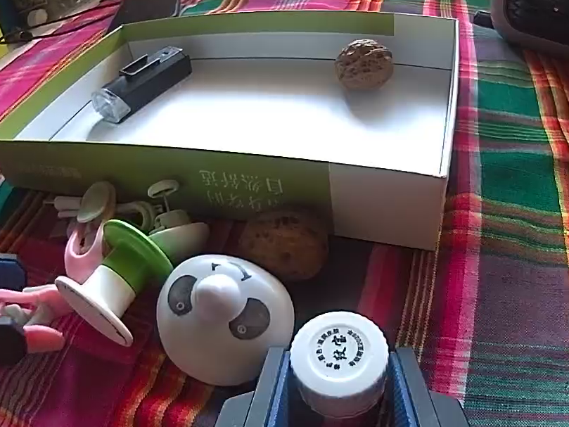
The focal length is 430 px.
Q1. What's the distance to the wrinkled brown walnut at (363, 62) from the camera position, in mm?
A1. 210

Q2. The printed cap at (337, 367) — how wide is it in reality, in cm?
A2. 2.6

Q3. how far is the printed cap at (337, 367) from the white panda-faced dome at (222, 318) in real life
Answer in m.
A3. 0.036

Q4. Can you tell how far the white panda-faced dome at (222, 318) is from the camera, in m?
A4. 0.120

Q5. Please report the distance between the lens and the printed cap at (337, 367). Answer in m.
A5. 0.111

